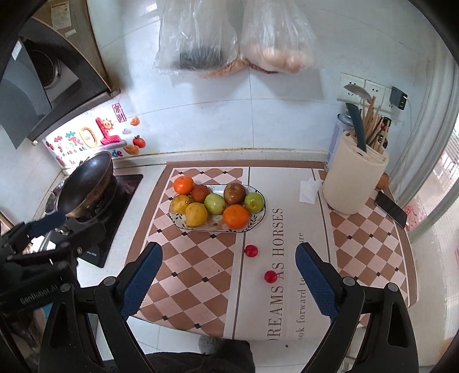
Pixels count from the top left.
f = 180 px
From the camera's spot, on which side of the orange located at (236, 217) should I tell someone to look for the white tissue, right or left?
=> right
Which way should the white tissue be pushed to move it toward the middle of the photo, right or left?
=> left
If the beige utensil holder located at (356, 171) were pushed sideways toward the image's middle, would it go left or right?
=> left
